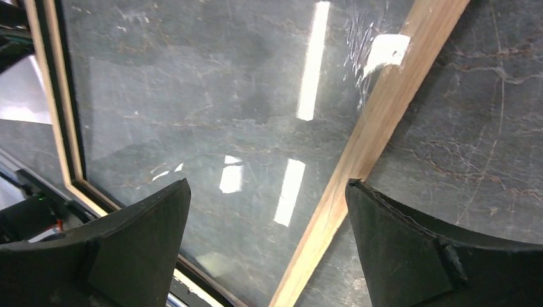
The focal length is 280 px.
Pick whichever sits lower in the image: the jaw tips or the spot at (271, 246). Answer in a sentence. The spot at (271, 246) is lower in the image.
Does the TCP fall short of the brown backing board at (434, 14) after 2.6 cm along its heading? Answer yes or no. Yes
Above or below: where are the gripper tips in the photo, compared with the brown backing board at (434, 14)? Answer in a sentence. The gripper tips appear below the brown backing board at (434, 14) in the photo.
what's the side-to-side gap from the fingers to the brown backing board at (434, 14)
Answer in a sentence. To line the gripper up with the brown backing board at (434, 14), it needs to move 3.0 in right.
